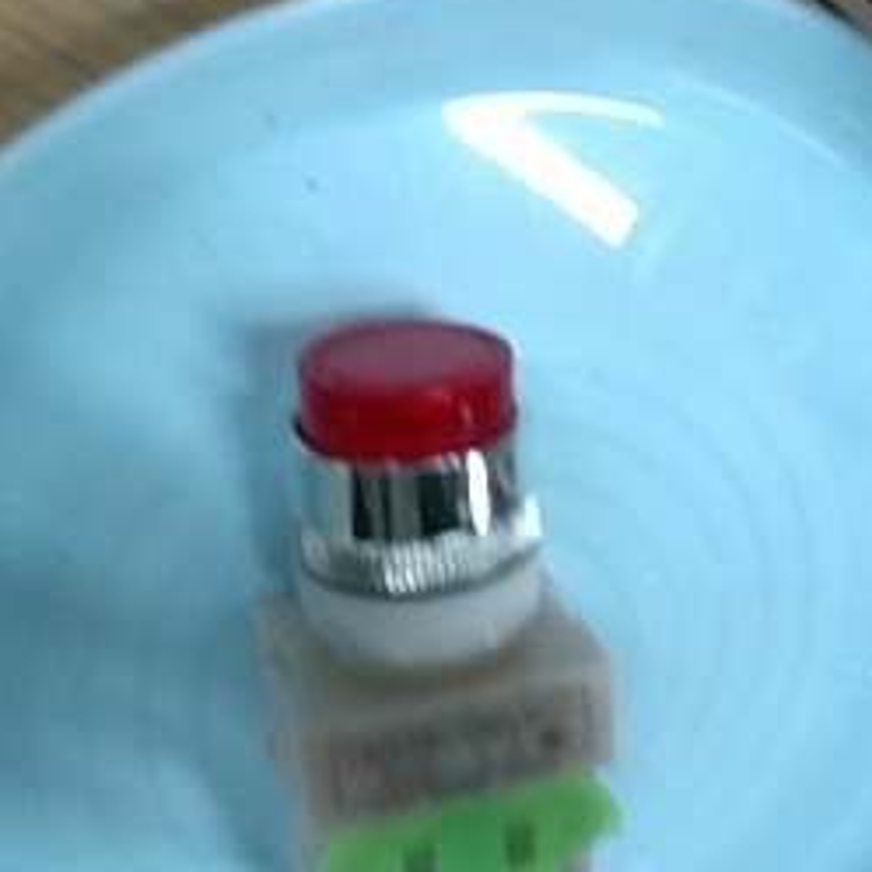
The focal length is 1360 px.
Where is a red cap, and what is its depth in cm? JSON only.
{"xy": [397, 390], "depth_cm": 13.8}
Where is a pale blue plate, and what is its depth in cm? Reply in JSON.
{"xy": [828, 386], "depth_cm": 18.2}
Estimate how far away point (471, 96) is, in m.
0.150
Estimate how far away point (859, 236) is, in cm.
17.2
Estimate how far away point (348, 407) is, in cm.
13.9
